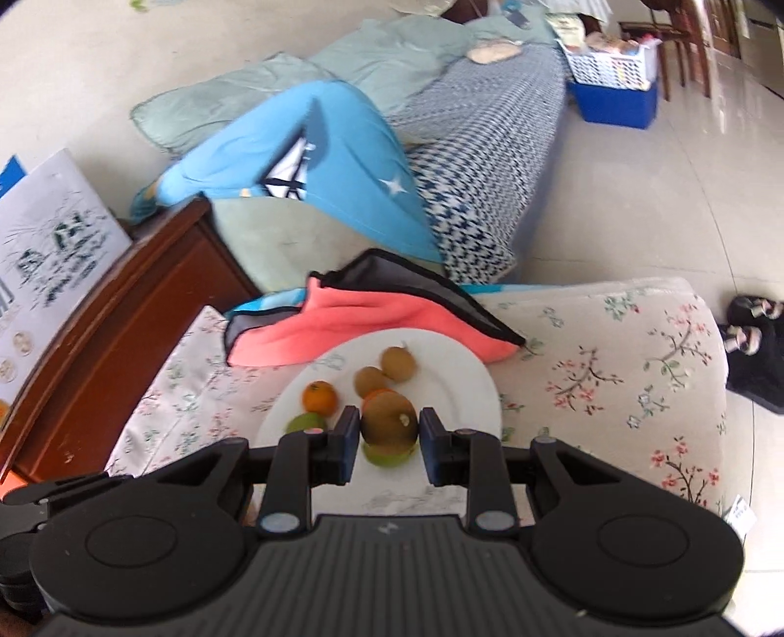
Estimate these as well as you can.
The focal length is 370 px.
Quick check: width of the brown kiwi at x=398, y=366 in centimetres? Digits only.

2.6

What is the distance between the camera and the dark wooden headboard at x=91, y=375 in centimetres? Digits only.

34.5

